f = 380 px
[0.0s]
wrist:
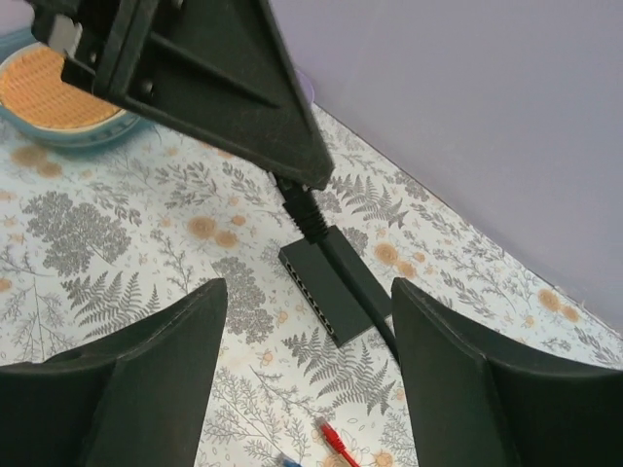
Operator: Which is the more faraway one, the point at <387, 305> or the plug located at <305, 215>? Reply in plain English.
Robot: In this photo, of the point at <387, 305> and the plug located at <305, 215>, the more distant one is the point at <387, 305>.
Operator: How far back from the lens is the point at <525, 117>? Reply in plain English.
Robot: From the lens, the point at <525, 117> is about 560 millimeters away.
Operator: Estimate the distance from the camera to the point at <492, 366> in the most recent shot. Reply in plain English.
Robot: The distance between the lens and the point at <492, 366> in the most recent shot is 67 millimeters.
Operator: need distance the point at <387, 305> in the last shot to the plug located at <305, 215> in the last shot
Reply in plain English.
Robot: The distance of the point at <387, 305> in the last shot from the plug located at <305, 215> in the last shot is about 401 millimeters.
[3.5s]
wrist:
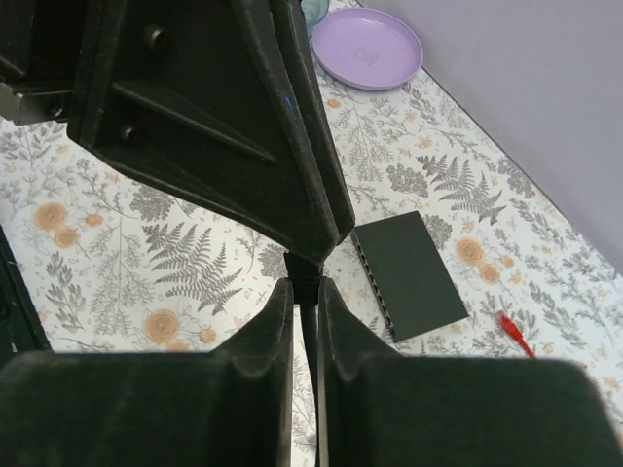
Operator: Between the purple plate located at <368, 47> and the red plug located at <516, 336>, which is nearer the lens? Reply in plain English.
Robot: The nearer to the camera, of the red plug located at <516, 336> and the purple plate located at <368, 47>, is the red plug.
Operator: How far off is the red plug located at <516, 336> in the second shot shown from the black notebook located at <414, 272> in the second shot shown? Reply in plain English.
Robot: Measured in 3D, the distance from the black notebook located at <414, 272> in the second shot shown to the red plug located at <516, 336> in the second shot shown is 157 millimeters.
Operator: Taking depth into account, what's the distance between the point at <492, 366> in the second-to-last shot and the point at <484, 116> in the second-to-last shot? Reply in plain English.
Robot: In the real scene, the point at <492, 366> in the second-to-last shot and the point at <484, 116> in the second-to-last shot are separated by 620 millimeters, point to point.
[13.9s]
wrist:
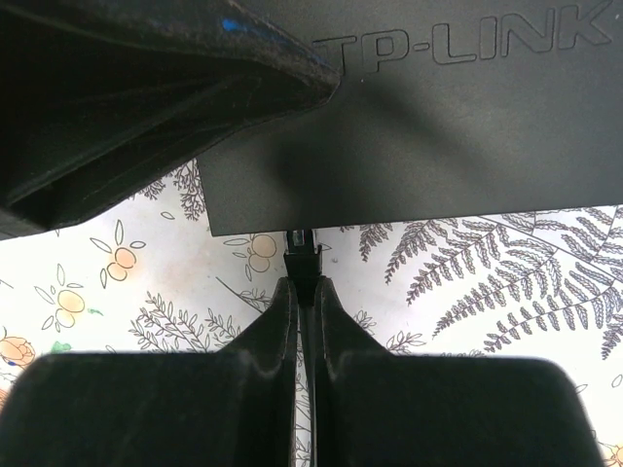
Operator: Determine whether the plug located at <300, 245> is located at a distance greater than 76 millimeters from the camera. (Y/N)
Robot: Y
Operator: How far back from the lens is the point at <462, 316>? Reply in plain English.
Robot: Along the camera's viewing axis, the point at <462, 316> is 153 millimeters out.
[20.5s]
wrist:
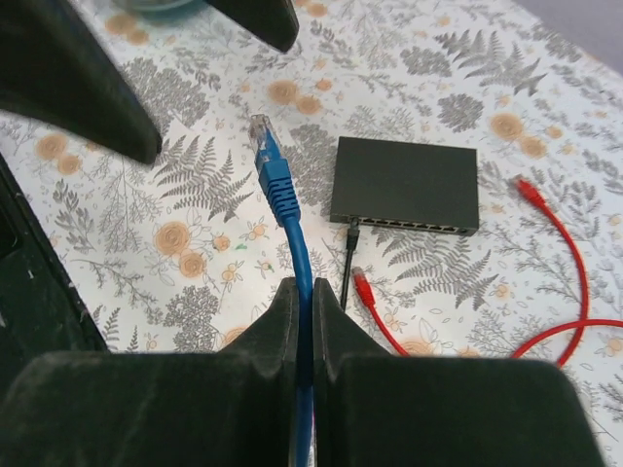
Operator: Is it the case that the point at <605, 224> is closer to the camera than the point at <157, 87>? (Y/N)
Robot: Y
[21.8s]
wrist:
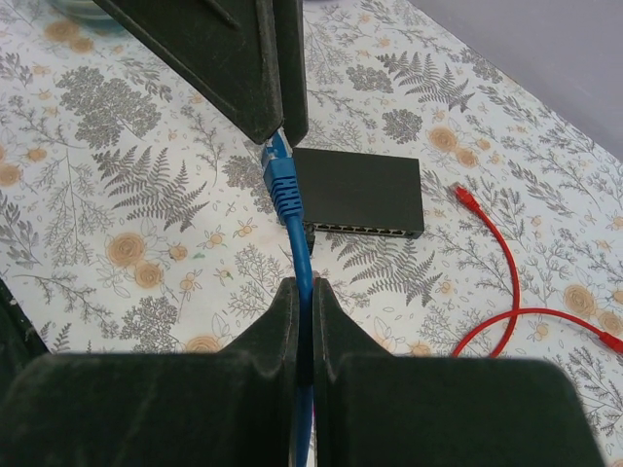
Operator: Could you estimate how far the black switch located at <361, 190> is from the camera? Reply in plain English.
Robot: The image puts the black switch located at <361, 190> at a depth of 451 millimeters.
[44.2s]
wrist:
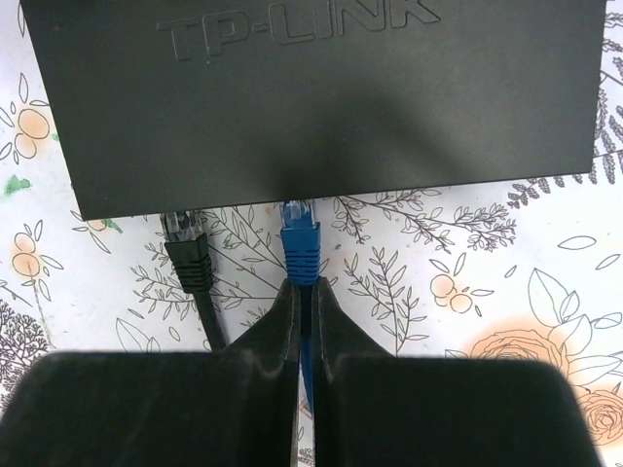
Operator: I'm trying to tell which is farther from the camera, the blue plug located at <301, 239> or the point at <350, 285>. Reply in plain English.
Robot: Of the blue plug located at <301, 239> and the point at <350, 285>, the one farther from the camera is the point at <350, 285>.
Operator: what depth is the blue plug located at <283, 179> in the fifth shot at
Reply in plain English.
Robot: The camera sees the blue plug located at <283, 179> in the fifth shot at a depth of 139 millimeters.
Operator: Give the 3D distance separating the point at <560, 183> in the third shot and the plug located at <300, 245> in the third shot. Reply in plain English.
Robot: The Euclidean distance from the point at <560, 183> in the third shot to the plug located at <300, 245> in the third shot measures 85 millimeters.
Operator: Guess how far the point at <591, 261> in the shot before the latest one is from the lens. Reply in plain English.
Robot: The z-distance from the camera to the point at <591, 261> in the shot before the latest one is 471 millimeters.
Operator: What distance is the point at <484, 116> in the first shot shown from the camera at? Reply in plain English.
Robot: The distance between the lens and the point at <484, 116> in the first shot shown is 598 millimeters.
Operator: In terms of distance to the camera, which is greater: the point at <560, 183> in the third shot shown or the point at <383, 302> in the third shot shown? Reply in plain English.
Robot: Between the point at <560, 183> in the third shot shown and the point at <383, 302> in the third shot shown, the more distant from the lens is the point at <383, 302> in the third shot shown.
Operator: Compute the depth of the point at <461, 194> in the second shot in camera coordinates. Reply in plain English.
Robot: The point at <461, 194> in the second shot lies at roughly 591 millimeters from the camera.
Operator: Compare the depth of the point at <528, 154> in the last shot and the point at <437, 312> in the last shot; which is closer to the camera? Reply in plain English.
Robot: Between the point at <528, 154> in the last shot and the point at <437, 312> in the last shot, the lens is nearest to the point at <528, 154> in the last shot.
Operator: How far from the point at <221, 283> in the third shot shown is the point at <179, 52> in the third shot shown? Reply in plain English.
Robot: The estimated distance from the point at <221, 283> in the third shot shown to the point at <179, 52> in the third shot shown is 112 millimeters.
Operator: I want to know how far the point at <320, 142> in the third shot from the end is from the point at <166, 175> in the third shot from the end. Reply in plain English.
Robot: The real-world distance between the point at <320, 142> in the third shot from the end and the point at <166, 175> in the third shot from the end is approximately 192 millimeters.
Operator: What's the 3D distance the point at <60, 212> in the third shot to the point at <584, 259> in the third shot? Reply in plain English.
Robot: The direct distance between the point at <60, 212> in the third shot and the point at <584, 259> in the third shot works out to 168 millimeters.
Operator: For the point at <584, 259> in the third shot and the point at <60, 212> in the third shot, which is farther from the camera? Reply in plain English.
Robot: Between the point at <60, 212> in the third shot and the point at <584, 259> in the third shot, the one that lies farther from the camera is the point at <584, 259> in the third shot.
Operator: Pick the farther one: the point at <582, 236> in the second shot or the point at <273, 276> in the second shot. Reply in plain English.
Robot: Of the point at <582, 236> in the second shot and the point at <273, 276> in the second shot, the more distant from the viewpoint is the point at <582, 236> in the second shot.
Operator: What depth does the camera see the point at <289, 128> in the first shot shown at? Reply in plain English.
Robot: In camera coordinates, the point at <289, 128> in the first shot shown has a depth of 146 millimeters.
